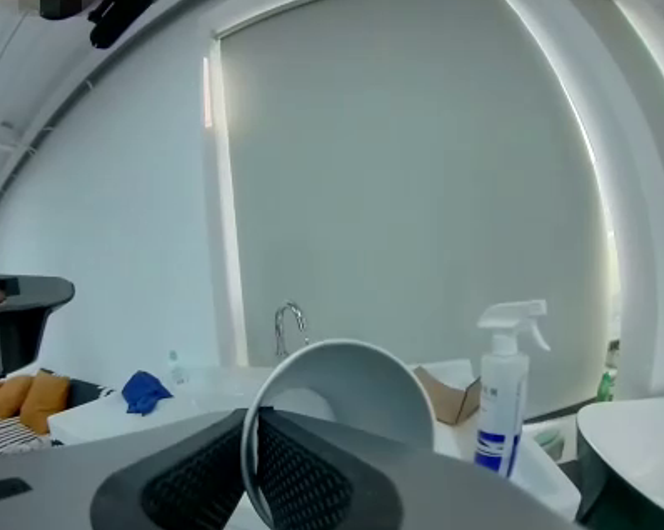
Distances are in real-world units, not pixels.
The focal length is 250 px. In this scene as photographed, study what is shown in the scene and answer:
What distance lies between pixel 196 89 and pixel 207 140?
297 millimetres

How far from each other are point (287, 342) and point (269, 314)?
0.132 meters

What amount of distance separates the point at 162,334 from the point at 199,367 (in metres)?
0.221

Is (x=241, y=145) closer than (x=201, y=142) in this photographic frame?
No

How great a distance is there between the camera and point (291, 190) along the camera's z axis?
95.7 cm

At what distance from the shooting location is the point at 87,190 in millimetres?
964

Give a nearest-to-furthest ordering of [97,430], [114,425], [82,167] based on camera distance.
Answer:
[97,430], [114,425], [82,167]

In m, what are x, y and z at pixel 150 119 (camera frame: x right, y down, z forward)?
(-0.829, -0.753, 0.921)

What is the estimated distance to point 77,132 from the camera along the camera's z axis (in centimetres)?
104.1

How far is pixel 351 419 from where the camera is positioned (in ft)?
0.429

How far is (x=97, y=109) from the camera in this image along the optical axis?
1.018 meters

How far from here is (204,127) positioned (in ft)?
2.868

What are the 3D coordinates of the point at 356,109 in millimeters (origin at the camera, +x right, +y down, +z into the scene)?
(121, -616, 944)

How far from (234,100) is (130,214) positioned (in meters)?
0.743

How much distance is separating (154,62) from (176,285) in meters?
1.311

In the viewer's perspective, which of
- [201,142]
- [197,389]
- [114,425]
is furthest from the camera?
[201,142]

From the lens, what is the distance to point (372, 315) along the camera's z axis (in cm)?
88.7

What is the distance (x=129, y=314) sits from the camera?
0.848m

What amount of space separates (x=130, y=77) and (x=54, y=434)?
5.931ft

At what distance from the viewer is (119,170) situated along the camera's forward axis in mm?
928

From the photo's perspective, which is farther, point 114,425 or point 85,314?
point 85,314

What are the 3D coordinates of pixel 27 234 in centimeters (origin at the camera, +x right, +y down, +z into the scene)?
(-245.8, -34.0, 108.9)

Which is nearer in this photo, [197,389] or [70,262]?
[197,389]
